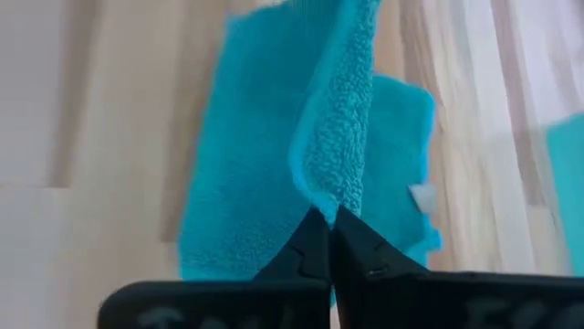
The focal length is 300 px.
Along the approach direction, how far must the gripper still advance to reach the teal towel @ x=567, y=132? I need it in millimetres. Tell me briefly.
To be level with the teal towel @ x=567, y=132, the gripper must still advance 192 millimeters.
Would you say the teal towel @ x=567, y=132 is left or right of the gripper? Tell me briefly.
Relative to the gripper, the teal towel @ x=567, y=132 is on the right.
